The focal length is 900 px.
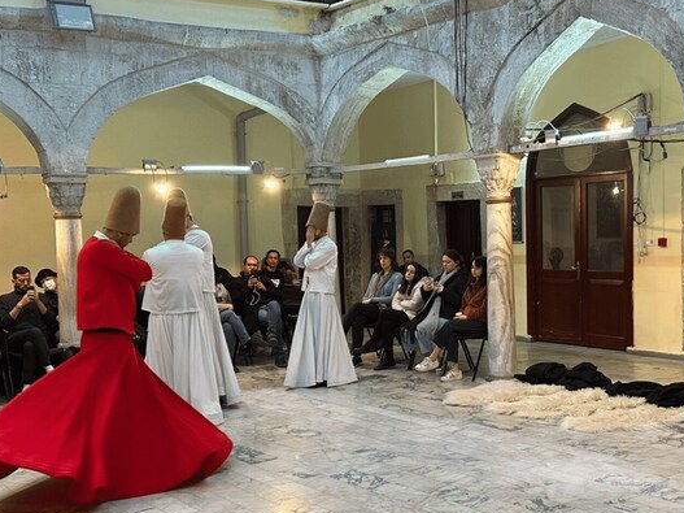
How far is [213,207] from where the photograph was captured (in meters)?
13.8

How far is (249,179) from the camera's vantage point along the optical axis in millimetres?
14037

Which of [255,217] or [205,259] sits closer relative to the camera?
[205,259]

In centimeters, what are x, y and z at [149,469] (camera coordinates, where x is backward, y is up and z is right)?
(-541, -125, -111)

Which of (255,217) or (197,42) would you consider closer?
(197,42)

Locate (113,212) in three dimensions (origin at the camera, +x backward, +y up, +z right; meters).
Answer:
(-5.73, 0.27, -1.38)

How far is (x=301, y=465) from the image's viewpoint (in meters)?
5.91

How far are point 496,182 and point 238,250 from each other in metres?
6.33

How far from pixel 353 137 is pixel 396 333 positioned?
561 cm

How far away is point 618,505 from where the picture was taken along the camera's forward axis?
4661 mm

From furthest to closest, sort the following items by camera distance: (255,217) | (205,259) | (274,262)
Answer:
(255,217), (274,262), (205,259)

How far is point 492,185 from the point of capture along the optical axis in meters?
8.55

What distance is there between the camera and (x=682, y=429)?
251 inches

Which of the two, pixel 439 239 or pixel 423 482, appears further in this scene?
pixel 439 239

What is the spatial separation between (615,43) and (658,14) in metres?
3.55

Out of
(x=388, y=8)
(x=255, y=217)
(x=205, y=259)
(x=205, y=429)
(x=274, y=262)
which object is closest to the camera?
(x=205, y=429)

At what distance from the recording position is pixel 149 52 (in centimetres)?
995

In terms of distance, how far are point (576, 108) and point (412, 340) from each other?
144 inches

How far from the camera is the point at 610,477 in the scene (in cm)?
521

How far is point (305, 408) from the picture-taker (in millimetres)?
7802

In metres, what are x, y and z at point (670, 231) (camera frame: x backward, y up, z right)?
(-9.72, 0.28, 3.69)

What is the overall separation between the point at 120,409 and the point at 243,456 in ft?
3.96

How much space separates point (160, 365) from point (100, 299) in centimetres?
167
